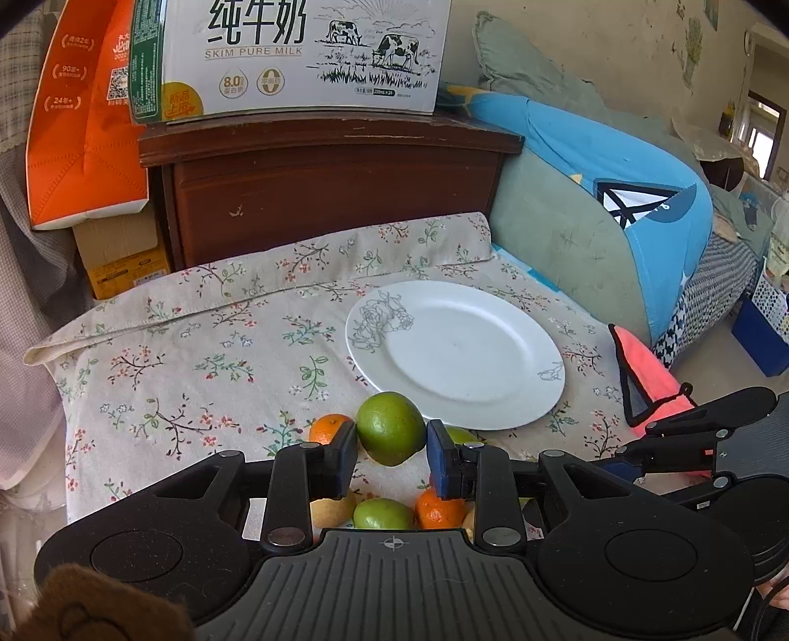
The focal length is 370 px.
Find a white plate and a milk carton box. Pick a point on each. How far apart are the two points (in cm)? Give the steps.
White plate: at (475, 361), depth ≈ 32.5 cm
Milk carton box: at (201, 56), depth ≈ 24.8 cm
Gap across the image ≈ 40.5 cm
Depth gap = 32.5 − 24.8 = 7.7 cm
Straight-line distance = √(gap across the image² + depth gap²) = √(40.5² + 7.7²) = 41.2 cm
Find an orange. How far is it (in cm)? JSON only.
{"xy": [434, 513], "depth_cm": 19.3}
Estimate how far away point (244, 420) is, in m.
0.248
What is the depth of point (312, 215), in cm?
39.1
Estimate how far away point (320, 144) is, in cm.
32.8
